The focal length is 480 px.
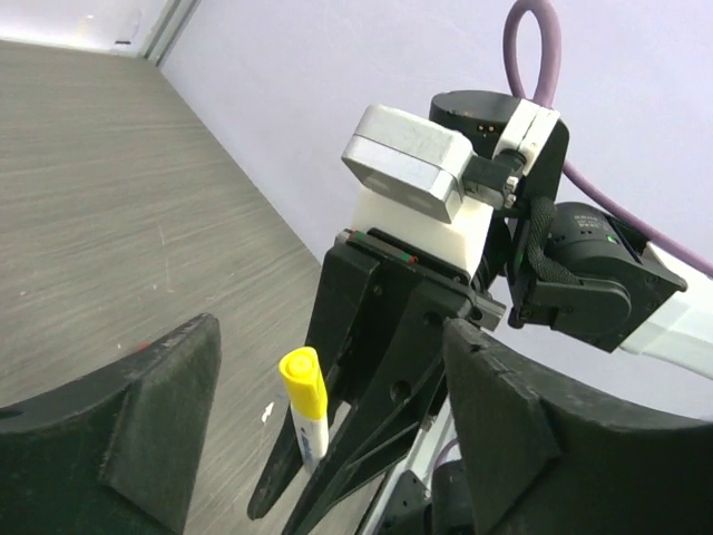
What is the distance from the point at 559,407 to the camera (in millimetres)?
77

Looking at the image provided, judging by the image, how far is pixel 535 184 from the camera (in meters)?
0.25

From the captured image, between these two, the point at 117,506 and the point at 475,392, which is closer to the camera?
the point at 117,506

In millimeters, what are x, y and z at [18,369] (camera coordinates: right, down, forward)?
(-263, 79, 360)

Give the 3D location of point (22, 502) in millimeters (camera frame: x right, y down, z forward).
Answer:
(-41, 29, 56)

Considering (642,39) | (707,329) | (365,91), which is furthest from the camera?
(365,91)

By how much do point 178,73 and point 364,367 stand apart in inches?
29.14

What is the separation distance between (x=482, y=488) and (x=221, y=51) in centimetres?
79.6

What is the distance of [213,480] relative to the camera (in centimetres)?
41.8

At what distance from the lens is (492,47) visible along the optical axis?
61.4cm

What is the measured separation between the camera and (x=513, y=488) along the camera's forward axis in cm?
9.2

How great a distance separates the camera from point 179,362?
0.11 metres

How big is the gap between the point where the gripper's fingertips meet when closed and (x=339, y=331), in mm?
55

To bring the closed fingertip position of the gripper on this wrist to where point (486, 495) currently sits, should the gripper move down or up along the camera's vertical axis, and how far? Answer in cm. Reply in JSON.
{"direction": "down", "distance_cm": 3.2}

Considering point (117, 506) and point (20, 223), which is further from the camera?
point (20, 223)

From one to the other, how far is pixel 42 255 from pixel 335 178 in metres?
0.42

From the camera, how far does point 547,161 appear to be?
0.24m

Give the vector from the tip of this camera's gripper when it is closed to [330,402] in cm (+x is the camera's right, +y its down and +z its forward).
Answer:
(-0.4, 4.2, 6.7)

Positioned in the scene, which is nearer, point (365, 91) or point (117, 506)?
point (117, 506)

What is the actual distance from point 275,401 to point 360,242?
36.5 centimetres

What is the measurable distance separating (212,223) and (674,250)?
0.51 meters

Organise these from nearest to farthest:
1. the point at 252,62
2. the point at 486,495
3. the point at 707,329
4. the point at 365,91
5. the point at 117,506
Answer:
the point at 117,506, the point at 486,495, the point at 707,329, the point at 365,91, the point at 252,62

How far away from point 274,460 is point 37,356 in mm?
284

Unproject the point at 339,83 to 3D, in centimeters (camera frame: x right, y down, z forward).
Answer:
(-2.6, -26.8, 69.9)

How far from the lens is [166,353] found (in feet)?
0.35

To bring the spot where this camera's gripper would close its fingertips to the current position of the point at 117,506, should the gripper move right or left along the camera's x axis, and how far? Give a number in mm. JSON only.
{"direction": "left", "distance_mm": 32}

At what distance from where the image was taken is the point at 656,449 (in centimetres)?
5.2
